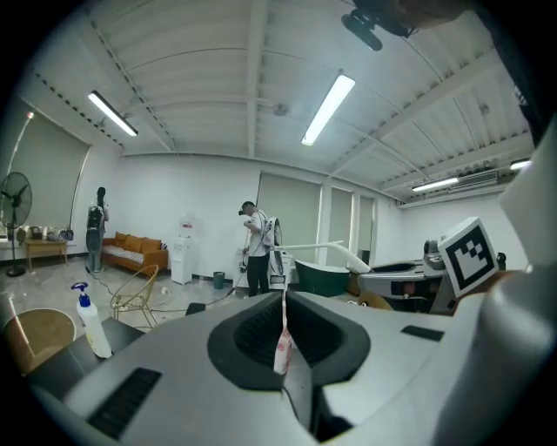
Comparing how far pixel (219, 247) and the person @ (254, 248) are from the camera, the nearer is the person @ (254, 248).
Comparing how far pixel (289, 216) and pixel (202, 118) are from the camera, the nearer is pixel (202, 118).
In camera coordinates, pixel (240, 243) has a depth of 8.5 ft.
